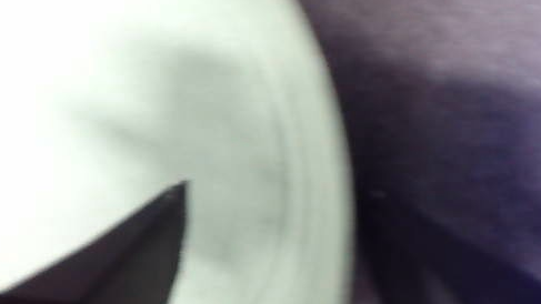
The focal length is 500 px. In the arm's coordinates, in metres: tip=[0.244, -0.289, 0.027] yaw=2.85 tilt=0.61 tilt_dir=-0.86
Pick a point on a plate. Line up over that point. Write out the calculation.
Plate: at (79, 49)
Going straight down, the gripper lands at: (291, 208)
Offset right in the picture: about -0.075 m
Offset up in the picture: about 0.042 m
Picture right, in the arm's axes = (cos(yaw), sin(yaw)) = (cos(2.85), sin(2.85)) = (-0.958, 0.287)
Picture up, in the arm's axes = (-sin(yaw), cos(yaw)) = (-0.287, -0.958)
Move = offset right * picture right + offset up * picture up = -0.075 * (-0.958, 0.287) + 0.042 * (-0.287, -0.958) = (0.060, -0.062) m
Target = tip + move = (0.244, -0.289) + (0.060, -0.062) = (0.304, -0.351) m
Length of the move = sqrt(0.060^2 + (-0.062)^2) = 0.086 m
Lined up to begin with (within 0.02 m)? 0.086 >= 0.02, so no
